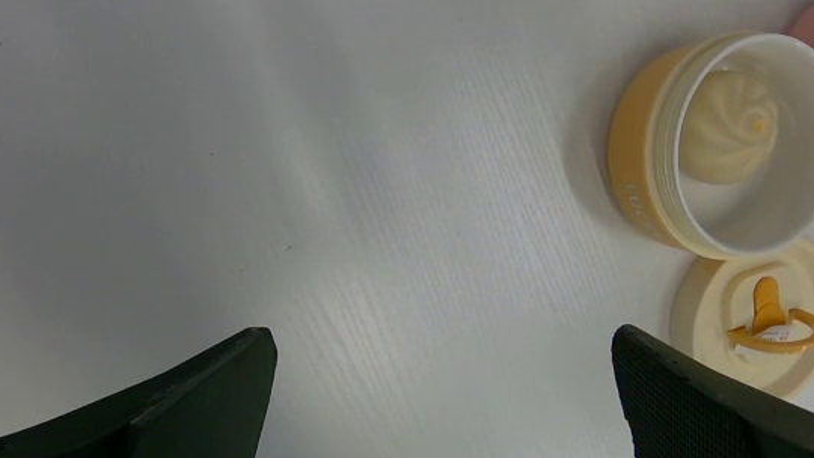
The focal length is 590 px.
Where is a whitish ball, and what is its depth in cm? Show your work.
Position in the image: (728, 140)
Edge pixels: (717, 184), (744, 73)
Size in pixels = sqrt((744 - 717)^2 + (184 - 73)^2) = 114 px
Physical size ≈ 5.7 cm
Depth = focal length * physical size / size in pixels = 590 * 5.7 / 114 = 29.5 cm
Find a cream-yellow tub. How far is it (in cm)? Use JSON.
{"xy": [650, 152], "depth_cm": 28.7}
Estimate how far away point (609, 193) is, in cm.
32.8
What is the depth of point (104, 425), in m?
0.085
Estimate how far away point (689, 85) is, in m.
0.275
